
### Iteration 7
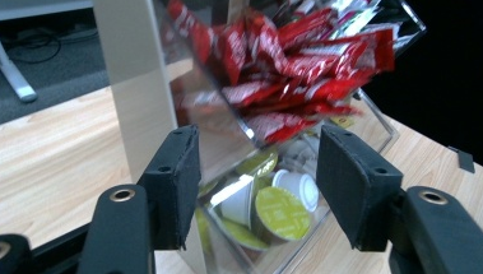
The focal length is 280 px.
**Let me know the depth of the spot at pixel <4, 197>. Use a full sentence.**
The spot at pixel <4, 197> is at a depth of 296 millimetres.

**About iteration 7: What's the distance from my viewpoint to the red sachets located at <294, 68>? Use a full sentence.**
The red sachets located at <294, 68> lie at roughly 141 millimetres from the camera.


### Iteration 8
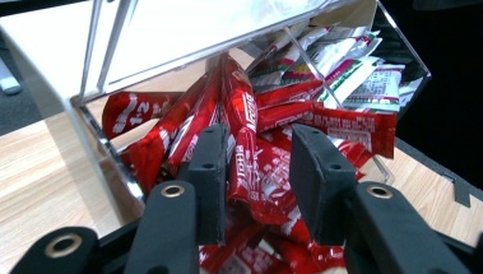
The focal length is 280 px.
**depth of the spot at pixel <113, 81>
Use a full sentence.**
The distance between the lens and the spot at pixel <113, 81> is 87 millimetres.


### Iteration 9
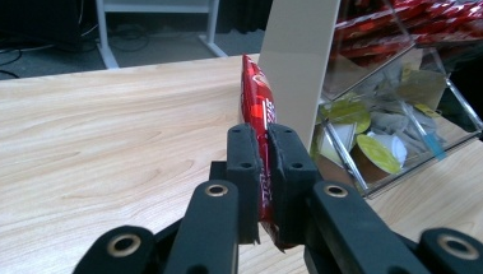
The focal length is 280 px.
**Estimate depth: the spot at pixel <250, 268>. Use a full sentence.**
Measured from the camera, the spot at pixel <250, 268> is 257 millimetres away.

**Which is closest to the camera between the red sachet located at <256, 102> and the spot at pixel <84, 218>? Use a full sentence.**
Looking at the red sachet located at <256, 102> and the spot at pixel <84, 218>, the camera sits closer to the red sachet located at <256, 102>.

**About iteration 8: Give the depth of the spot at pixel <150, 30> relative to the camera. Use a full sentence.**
The spot at pixel <150, 30> lies at roughly 118 millimetres from the camera.

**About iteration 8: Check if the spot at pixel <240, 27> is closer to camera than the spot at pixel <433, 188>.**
yes

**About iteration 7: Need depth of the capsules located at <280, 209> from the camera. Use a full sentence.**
The picture puts the capsules located at <280, 209> at a depth of 240 millimetres.

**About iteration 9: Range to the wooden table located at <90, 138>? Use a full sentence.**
Looking through the camera, the wooden table located at <90, 138> is about 328 millimetres away.

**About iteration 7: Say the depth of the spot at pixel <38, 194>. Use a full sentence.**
The distance between the lens and the spot at pixel <38, 194> is 304 millimetres.

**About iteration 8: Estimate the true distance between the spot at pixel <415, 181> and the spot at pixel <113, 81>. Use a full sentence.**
Taking depth into account, the spot at pixel <415, 181> and the spot at pixel <113, 81> are 473 millimetres apart.

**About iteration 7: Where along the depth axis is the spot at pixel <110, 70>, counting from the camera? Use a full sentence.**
The picture puts the spot at pixel <110, 70> at a depth of 192 millimetres.

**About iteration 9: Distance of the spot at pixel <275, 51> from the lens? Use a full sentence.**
The picture puts the spot at pixel <275, 51> at a depth of 276 millimetres.

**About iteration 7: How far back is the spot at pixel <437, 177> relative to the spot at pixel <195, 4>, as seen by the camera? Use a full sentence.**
The range offset of the spot at pixel <437, 177> beyond the spot at pixel <195, 4> is 267 millimetres.

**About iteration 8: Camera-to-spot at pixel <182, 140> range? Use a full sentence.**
The spot at pixel <182, 140> lies at roughly 96 millimetres from the camera.

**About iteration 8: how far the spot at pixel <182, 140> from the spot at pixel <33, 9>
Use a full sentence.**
Taking depth into account, the spot at pixel <182, 140> and the spot at pixel <33, 9> are 2180 millimetres apart.

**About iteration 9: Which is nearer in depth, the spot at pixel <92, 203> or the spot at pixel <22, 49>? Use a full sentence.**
When the spot at pixel <92, 203> and the spot at pixel <22, 49> are compared by distance to the camera, the closer is the spot at pixel <92, 203>.

